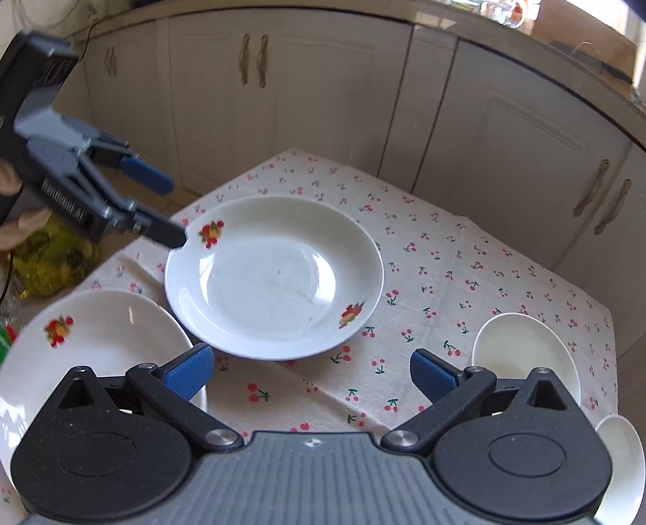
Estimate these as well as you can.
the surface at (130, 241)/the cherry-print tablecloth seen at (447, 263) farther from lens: The surface at (130, 241)
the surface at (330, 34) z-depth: 50.9 cm
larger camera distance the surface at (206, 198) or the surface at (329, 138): The surface at (329, 138)
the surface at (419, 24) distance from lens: 41.6 cm
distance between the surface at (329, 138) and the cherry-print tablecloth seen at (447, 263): 48.2 cm
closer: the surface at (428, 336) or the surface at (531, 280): The surface at (428, 336)
